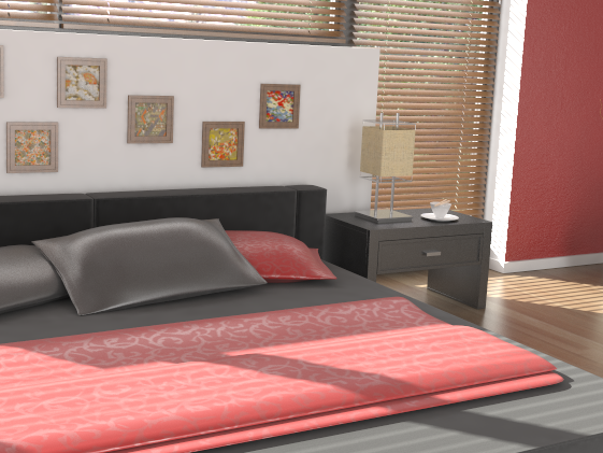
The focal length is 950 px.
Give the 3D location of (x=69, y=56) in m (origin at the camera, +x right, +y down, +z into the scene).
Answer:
(-0.92, -0.67, 3.79)

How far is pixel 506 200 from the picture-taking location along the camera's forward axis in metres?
5.27

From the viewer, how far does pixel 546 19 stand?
5138 mm

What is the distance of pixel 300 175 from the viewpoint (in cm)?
443

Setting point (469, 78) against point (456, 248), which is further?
point (469, 78)

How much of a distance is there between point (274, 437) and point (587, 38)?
151 inches

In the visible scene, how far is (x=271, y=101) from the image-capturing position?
428 centimetres

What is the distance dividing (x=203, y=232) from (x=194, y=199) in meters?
0.53

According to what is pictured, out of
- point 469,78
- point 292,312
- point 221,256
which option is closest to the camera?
point 292,312

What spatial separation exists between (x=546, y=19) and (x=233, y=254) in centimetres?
259

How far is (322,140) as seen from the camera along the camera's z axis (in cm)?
445

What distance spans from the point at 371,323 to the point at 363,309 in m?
0.12

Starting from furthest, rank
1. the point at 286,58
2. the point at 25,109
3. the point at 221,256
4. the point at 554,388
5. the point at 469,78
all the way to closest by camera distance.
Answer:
the point at 469,78 > the point at 286,58 > the point at 25,109 > the point at 221,256 > the point at 554,388

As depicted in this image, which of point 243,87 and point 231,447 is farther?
point 243,87

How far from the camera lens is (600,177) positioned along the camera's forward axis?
5574 mm

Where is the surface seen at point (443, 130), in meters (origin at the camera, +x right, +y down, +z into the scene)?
(0.77, -0.52, 5.16)

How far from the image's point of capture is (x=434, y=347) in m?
2.77

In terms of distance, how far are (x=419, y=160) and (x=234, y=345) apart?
8.41ft

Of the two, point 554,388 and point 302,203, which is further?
point 302,203

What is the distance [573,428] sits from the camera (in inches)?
92.4

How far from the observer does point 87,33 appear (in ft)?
13.0

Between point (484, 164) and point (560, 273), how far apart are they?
2.48 feet

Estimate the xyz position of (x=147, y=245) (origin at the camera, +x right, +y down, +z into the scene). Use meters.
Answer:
(-0.53, 0.07, 3.32)
